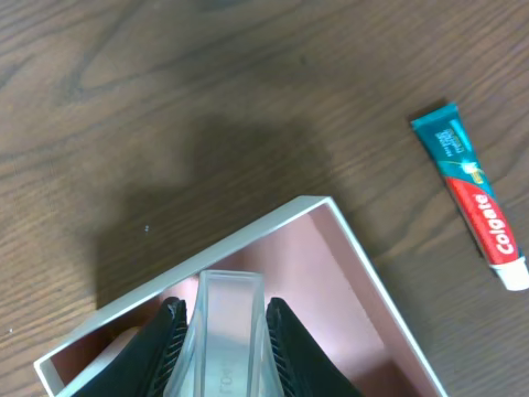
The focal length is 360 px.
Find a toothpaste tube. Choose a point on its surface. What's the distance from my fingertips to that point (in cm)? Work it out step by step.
Where the fingertips would meet: at (220, 328), depth ≈ 9.5 cm
Toothpaste tube: at (439, 128), depth ≈ 27.0 cm
Ahead = object depth - fingertip depth = 27.0 - 9.5 = 17.5 cm
Right of the fingertips ≈ 16.6 cm
Down from the fingertips ≈ -8.7 cm
Straight-line distance = √(ahead² + right² + down²) = √(17.5² + 16.6² + (-8.7)²) = 25.6 cm
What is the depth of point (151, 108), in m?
0.287
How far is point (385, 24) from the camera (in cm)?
28.0
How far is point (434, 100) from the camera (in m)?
0.279
